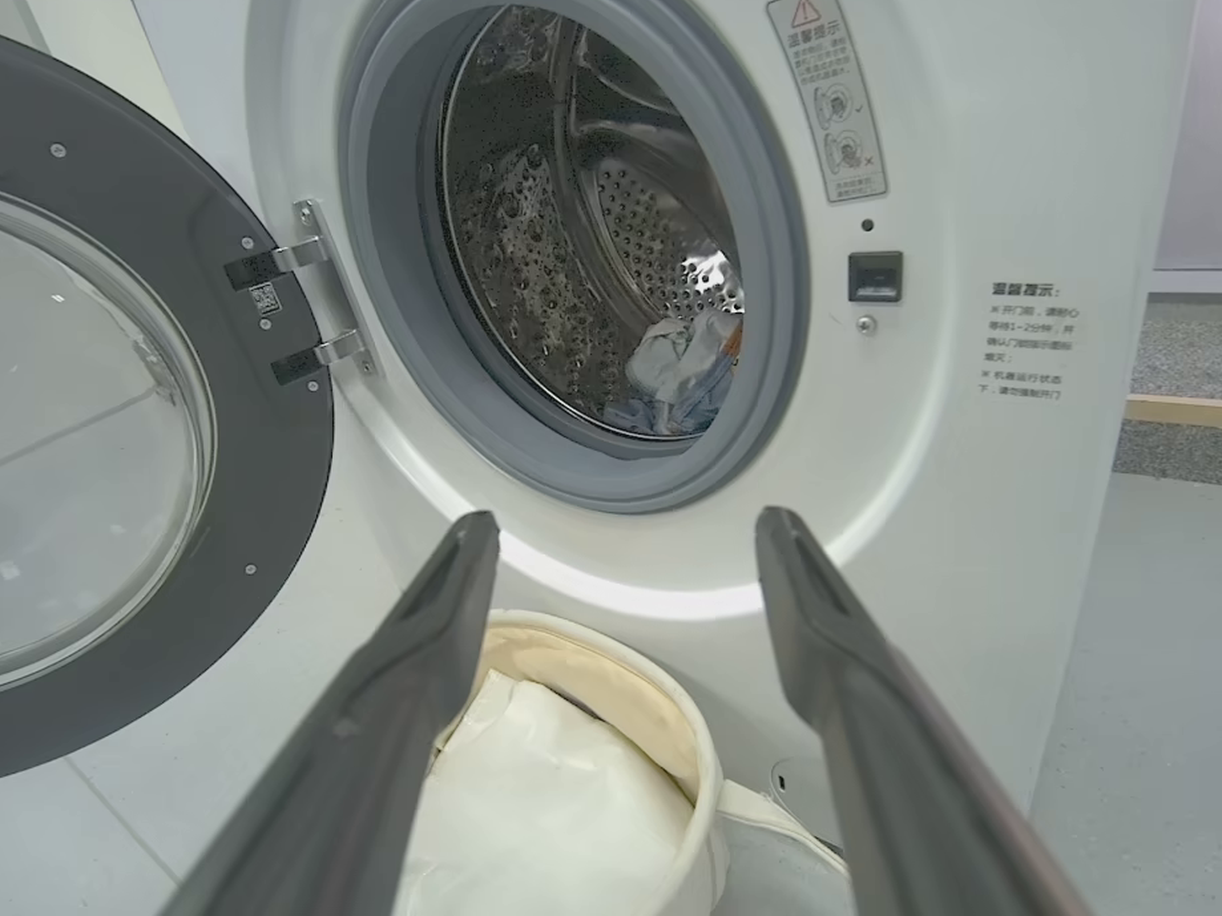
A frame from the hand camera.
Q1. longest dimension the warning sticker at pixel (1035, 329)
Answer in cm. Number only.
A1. 4.3

